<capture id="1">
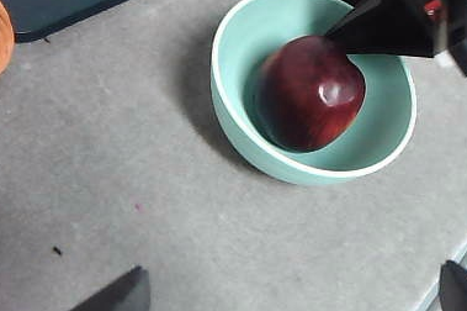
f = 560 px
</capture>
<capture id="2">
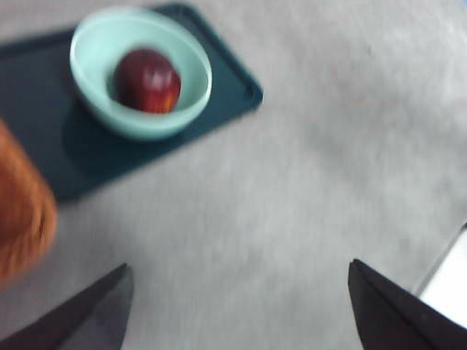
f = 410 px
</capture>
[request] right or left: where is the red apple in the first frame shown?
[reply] right
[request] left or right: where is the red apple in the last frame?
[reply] left
